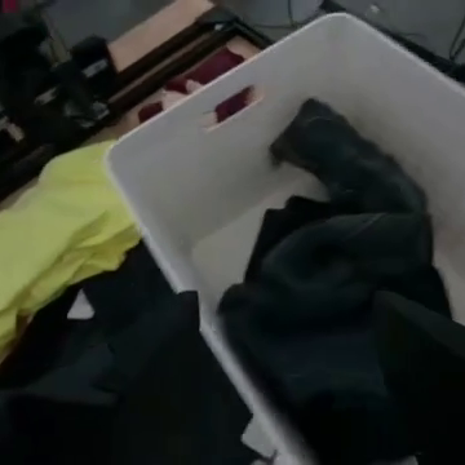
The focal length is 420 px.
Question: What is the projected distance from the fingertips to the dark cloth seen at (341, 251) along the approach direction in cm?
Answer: about 24.2 cm

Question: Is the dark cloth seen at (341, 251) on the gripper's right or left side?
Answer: right

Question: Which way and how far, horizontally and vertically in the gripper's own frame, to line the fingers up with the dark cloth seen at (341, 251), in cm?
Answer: right: 7.5 cm, then down: 8.6 cm

